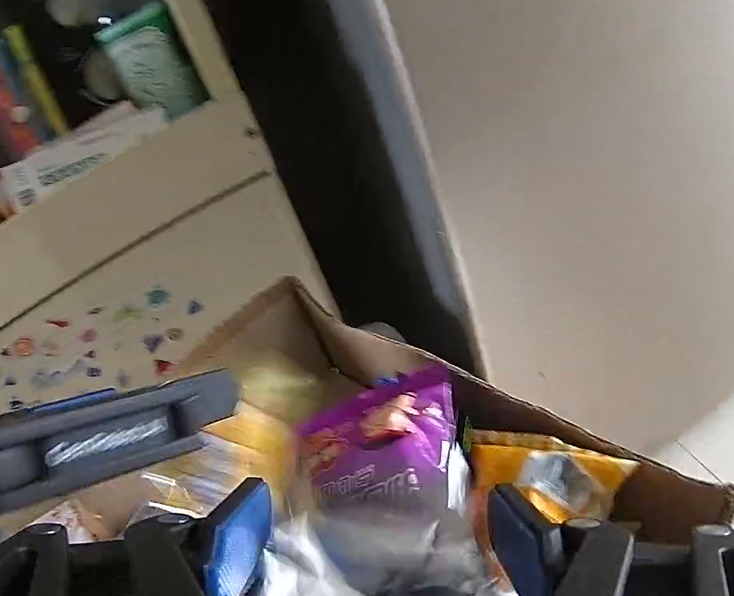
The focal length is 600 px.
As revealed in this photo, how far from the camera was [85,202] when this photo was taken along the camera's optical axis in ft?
1.119

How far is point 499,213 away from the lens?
34.9 centimetres

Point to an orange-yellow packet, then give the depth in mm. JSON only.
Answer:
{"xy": [551, 474], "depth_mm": 222}

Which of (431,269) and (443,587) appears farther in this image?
(431,269)

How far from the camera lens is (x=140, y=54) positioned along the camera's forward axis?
34.6 cm

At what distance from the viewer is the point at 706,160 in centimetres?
40.2

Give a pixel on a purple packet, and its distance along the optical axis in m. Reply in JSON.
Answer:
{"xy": [382, 441], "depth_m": 0.252}

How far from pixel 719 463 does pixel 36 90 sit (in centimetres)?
75.1

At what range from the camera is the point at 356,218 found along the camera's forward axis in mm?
513

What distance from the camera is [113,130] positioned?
1.120ft

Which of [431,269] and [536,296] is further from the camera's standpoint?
[431,269]

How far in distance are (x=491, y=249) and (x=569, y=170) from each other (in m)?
0.071

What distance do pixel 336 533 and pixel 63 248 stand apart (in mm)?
252

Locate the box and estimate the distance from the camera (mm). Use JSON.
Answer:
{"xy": [677, 480], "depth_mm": 211}

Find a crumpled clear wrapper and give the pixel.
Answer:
(387, 594)

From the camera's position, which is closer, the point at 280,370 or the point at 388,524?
the point at 388,524

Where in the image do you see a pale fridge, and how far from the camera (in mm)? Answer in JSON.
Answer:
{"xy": [599, 170], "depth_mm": 361}

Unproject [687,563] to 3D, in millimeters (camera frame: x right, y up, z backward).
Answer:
(50, -40, -75)

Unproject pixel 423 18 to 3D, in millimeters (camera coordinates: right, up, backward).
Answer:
(27, 139, -271)

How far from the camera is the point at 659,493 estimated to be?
8.67 inches

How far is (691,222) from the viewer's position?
0.427 m

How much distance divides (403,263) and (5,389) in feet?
1.079
